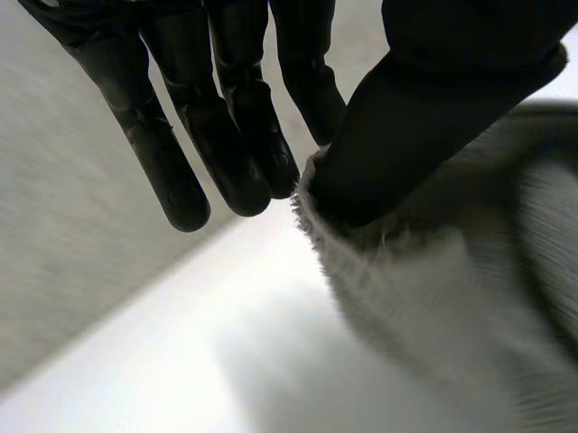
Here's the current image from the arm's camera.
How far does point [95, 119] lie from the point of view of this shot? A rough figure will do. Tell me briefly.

The picture puts point [95, 119] at a depth of 47 centimetres.

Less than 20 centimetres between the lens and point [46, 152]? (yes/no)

no

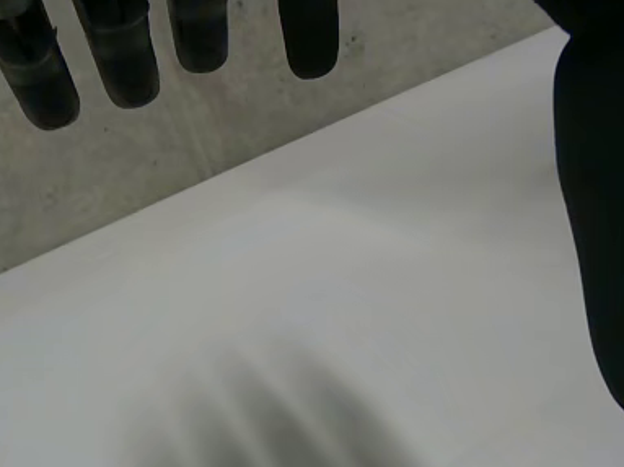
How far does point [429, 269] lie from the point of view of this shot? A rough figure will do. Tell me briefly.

The picture puts point [429, 269] at a depth of 43 centimetres.

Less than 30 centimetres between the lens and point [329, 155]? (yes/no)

no

